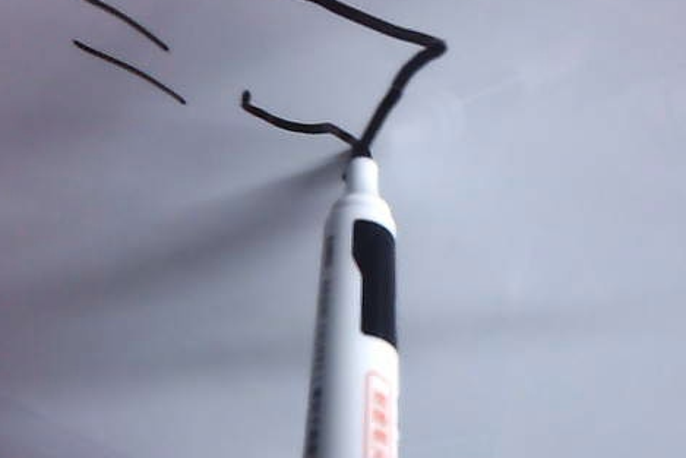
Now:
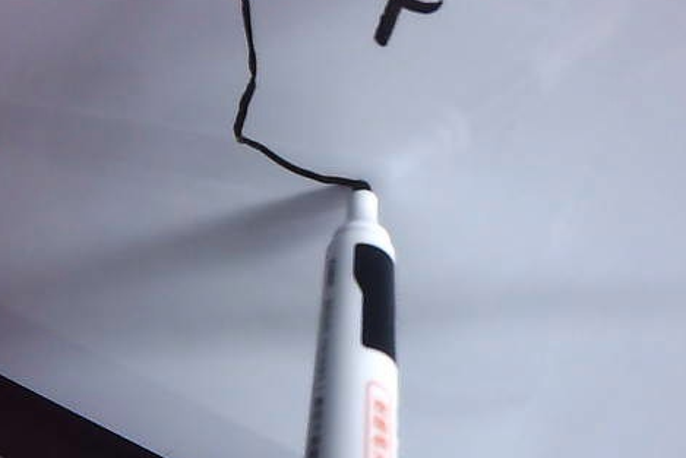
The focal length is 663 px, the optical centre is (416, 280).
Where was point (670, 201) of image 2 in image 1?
[585, 307]
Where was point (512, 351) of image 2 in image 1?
[464, 426]
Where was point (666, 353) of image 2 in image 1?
[592, 427]
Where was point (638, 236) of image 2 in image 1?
[562, 333]
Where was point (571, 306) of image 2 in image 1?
[512, 388]
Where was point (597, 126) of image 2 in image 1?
[524, 250]
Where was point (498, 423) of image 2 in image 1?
out of view
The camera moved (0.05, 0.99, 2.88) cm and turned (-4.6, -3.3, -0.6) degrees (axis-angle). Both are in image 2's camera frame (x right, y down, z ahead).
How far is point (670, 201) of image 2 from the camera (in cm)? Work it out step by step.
Match in image 1: (585, 307)
Lens distortion: small
Corrected for the turn = (585, 307) rotated by (4.6, 3.3, 0.6) degrees = (626, 256)
Shift in y = 256 - 201 = 55 px
Pixels from centre = 256 - 280 = -24 px
Depth = (focal length * move down - pixels from centre * move ahead) / shift = (663 * 0.99 - (-24) * 2.88) / 55 = (656.37 - (-69.12)) / 55 = 725.49 / 55 = 13.2 cm
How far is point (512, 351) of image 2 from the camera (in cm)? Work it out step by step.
Match in image 1: (464, 426)
Lens distortion: small
Corrected for the turn = (464, 426) rotated by (4.6, 3.3, 0.6) degrees = (500, 372)
Shift in y = 372 - 351 = 21 px
Pixels from centre = 372 - 280 = 92 px
Depth = (focal length * move down - pixels from centre * move ahead) / shift = (663 * 0.99 - 92 * 2.88) / 21 = (656.37 - 264.96) / 21 = 391.41 / 21 = 18.6 cm
